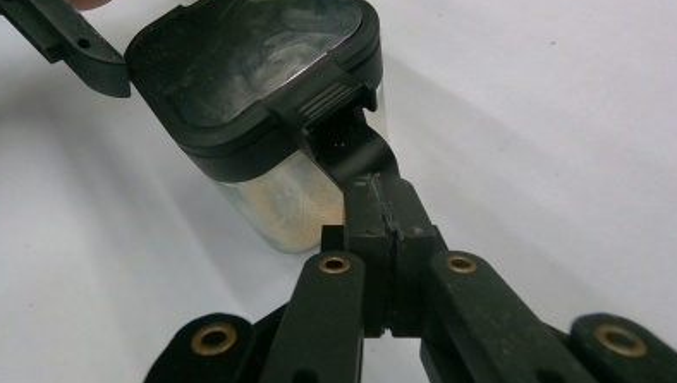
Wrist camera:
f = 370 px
Which is at less depth: the ribbed latch @ (320, 102) or the point at (298, 40)? Use a full sentence.
=> Looking at the ribbed latch @ (320, 102) and the point at (298, 40), what sits nearer the lens is the ribbed latch @ (320, 102).
Estimate how far from the lens the point at (339, 239) is. Use a full sentence.
=> From the lens, the point at (339, 239) is about 0.087 m away.
How far off is the point at (50, 119) from whoever took this picture? Use a full sentence.
=> By my estimate, the point at (50, 119) is 0.269 m from the camera.
Please compute the straight-line distance between the point at (578, 243) and the ribbed latch @ (320, 102). Use a full sentence.
=> The distance of the point at (578, 243) from the ribbed latch @ (320, 102) is about 0.127 m.
Tell me how far into the scene the point at (35, 270) sits, measured from the camera. Use a full sentence.
=> The point at (35, 270) lies at roughly 0.203 m from the camera.
